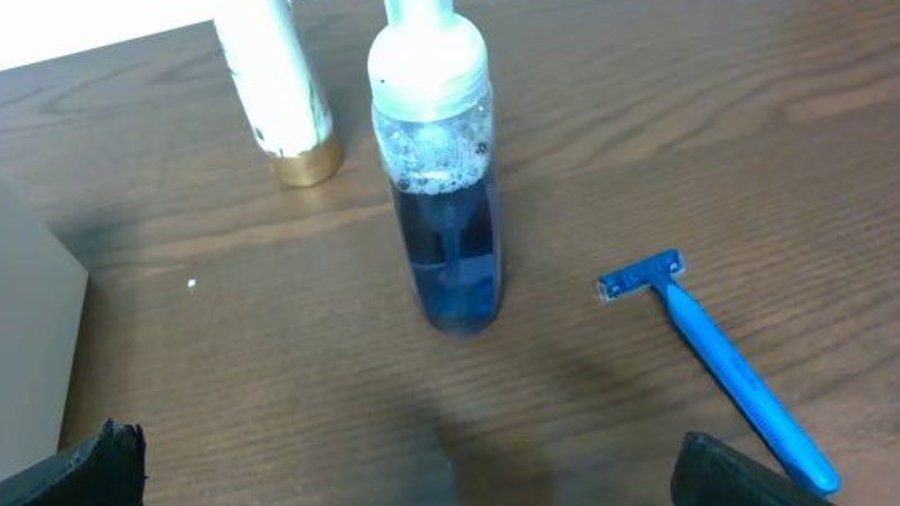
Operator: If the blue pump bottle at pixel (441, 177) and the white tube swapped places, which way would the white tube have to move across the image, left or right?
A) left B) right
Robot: B)
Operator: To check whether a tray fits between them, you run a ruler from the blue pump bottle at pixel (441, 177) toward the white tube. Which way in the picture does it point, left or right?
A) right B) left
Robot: B)
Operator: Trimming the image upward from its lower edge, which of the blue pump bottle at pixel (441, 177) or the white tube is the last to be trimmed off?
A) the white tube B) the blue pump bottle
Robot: A)
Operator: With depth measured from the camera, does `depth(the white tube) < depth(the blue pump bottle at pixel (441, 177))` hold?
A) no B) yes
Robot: A)
